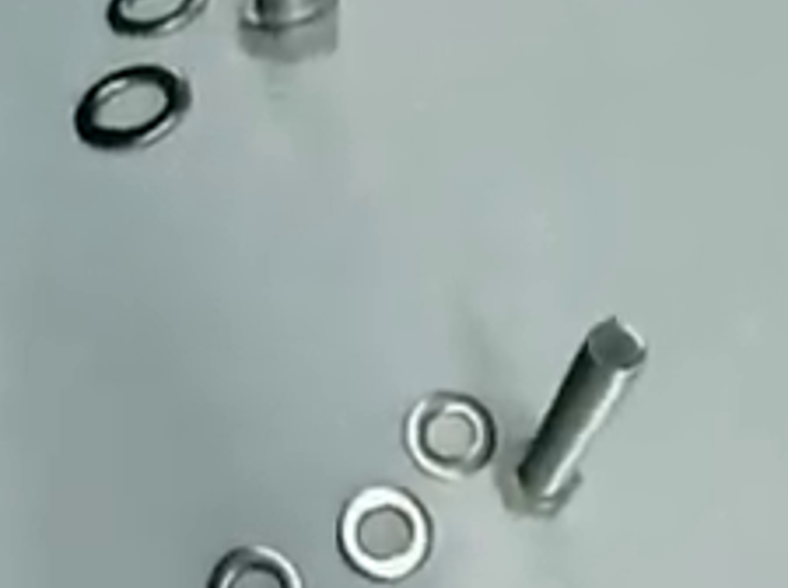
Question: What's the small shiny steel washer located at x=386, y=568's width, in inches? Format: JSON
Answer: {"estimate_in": 0.7}

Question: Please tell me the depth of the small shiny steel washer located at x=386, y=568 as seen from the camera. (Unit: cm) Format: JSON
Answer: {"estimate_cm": 14.4}

